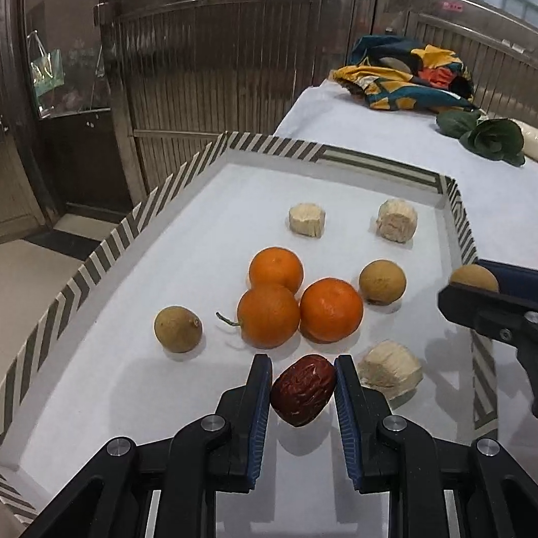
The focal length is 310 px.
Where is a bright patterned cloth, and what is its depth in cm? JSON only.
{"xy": [396, 73], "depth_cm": 44.9}
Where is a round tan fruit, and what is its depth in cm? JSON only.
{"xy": [382, 282], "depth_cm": 17.5}
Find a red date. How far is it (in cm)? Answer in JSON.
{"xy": [303, 389], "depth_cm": 10.6}
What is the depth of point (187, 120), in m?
0.815
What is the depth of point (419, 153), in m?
0.361
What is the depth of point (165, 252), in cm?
20.7
